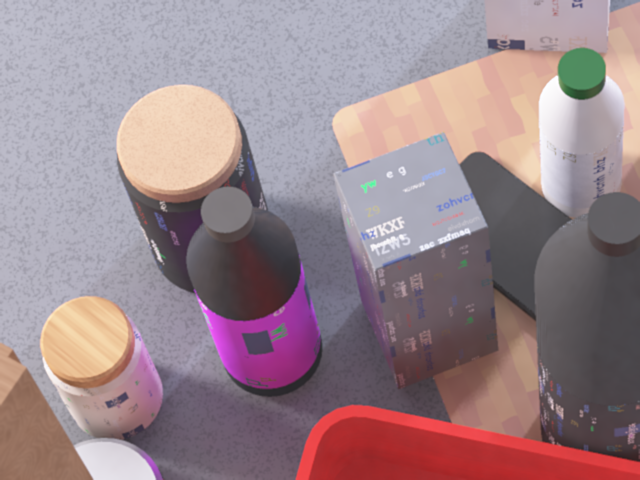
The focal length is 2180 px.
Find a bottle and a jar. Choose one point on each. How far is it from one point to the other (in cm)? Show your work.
Bottle: at (581, 133), depth ~ 137.7 cm
Jar: at (181, 167), depth ~ 135.5 cm
Offset across the image ~ 25.2 cm
Depth offset = 137.7 - 135.5 = 2.2 cm
Total distance = sqrt(offset across the image**2 + depth offset**2) = sqrt(25.2**2 + 2.2**2) = 25.3 cm
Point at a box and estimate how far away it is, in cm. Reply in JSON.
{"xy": [420, 258], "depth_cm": 127.8}
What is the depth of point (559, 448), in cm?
132.4
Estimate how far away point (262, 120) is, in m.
1.54
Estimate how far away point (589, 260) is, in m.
1.16
